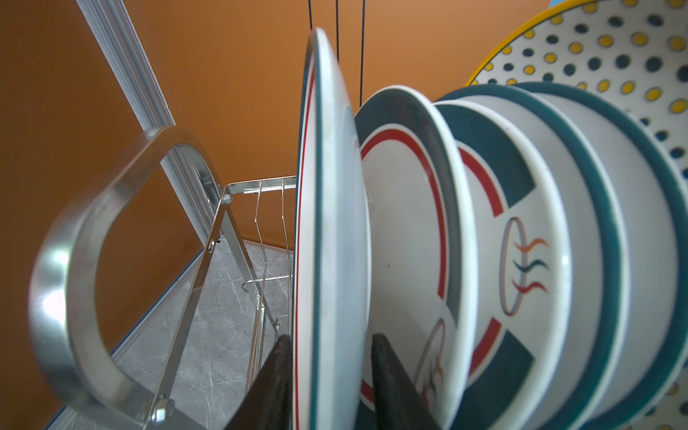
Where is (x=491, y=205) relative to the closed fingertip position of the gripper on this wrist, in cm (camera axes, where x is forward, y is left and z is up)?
(1.0, -6.8, 5.2)

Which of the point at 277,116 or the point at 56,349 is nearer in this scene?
the point at 56,349

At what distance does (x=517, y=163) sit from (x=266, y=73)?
0.40 metres

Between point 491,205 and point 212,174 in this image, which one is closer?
point 491,205

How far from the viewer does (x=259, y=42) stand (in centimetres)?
36.7

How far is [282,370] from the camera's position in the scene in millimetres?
73

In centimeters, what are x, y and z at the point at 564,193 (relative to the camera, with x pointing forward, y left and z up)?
(8.1, -7.7, 0.5)

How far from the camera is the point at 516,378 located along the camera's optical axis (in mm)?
76

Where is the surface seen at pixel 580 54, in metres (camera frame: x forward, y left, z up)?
(0.127, -0.129, 0.076)

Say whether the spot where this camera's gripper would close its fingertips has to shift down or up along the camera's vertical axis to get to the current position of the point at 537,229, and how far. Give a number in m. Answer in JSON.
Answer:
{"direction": "up", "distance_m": 0.044}

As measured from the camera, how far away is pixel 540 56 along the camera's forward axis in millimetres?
143

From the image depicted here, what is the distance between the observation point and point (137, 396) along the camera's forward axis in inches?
4.16

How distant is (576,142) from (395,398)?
0.10m

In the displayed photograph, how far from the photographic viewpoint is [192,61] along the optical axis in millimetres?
415

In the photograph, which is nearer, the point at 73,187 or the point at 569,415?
the point at 569,415

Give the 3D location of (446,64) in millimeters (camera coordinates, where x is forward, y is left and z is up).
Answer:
(317, -145, 177)

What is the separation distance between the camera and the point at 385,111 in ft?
0.42

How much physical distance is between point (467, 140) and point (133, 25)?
0.56 metres

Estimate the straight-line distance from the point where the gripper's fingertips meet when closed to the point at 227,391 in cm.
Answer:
42.3

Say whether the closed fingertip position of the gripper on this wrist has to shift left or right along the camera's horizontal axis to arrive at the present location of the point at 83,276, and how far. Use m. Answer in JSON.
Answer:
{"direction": "left", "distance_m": 0.091}

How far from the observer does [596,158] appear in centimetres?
7.6

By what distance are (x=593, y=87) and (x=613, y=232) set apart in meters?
0.10

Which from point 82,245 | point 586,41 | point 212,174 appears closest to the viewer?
point 82,245

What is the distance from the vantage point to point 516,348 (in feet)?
0.26

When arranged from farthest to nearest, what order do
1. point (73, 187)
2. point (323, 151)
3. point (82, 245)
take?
point (73, 187), point (82, 245), point (323, 151)

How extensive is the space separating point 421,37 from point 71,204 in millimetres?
363

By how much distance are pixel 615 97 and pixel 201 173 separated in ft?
0.89
